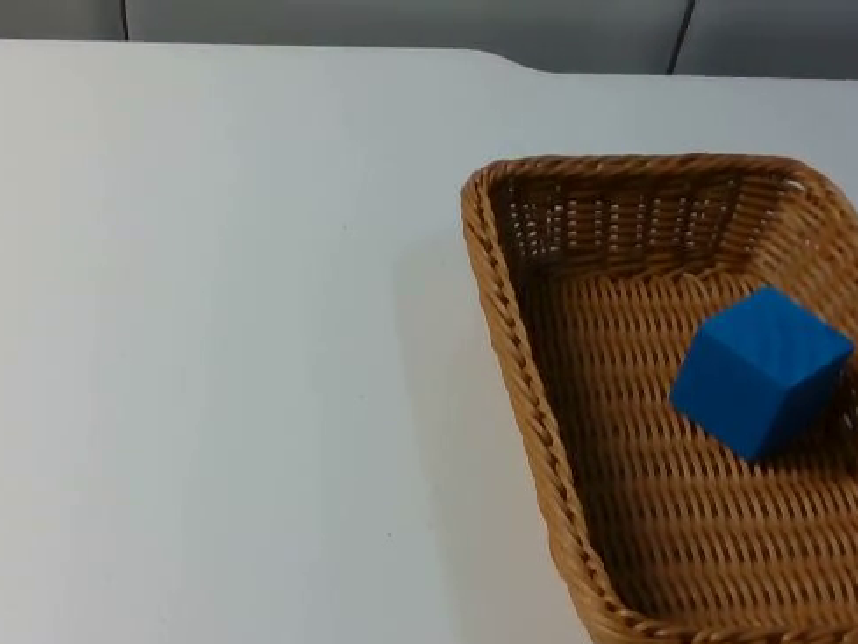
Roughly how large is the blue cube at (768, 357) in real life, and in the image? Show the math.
Real size ≈ 6.9 cm
Edge pixels: (715, 435), (803, 308)
Size in pixels = √((803 − 715)² + (435 − 308)²) = 155 px
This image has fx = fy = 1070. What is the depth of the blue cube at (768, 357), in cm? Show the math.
Depth = focal length × real size ÷ size in pixels = 1070 × 6.9 ÷ 155 = 47.6 cm
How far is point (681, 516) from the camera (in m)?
0.487
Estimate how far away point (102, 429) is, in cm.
52.5
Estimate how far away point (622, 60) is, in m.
0.813
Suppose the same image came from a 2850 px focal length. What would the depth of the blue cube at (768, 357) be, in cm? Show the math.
Depth = focal length × real size ÷ size in pixels = 2850 × 6.9 ÷ 155 = 126.9 cm
